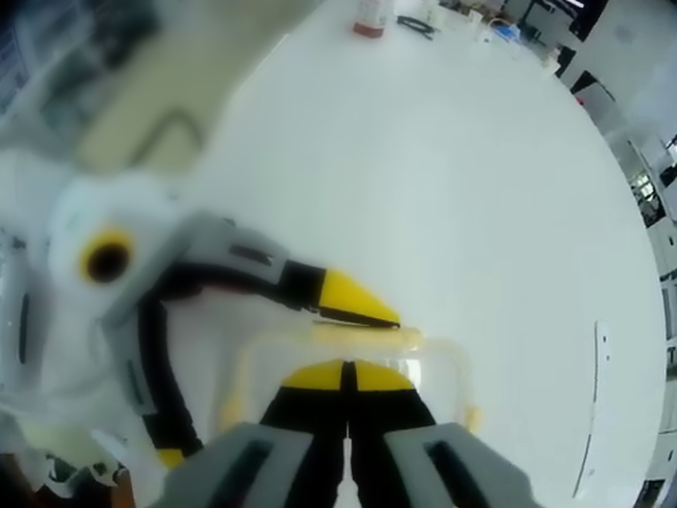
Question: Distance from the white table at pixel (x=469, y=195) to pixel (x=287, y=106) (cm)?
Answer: 24.7 cm

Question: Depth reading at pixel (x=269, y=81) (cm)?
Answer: 31.2 cm

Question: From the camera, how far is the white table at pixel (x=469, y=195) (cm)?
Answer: 26.8 cm

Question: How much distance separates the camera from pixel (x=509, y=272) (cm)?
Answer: 23.6 cm

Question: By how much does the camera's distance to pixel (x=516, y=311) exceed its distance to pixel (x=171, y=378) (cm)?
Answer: 10.8 cm

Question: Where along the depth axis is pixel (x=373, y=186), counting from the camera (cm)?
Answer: 25.4 cm

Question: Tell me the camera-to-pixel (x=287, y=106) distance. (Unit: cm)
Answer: 29.0 cm

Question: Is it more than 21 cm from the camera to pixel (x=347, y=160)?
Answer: yes

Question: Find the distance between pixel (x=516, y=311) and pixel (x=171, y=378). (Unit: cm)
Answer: 29.7 cm

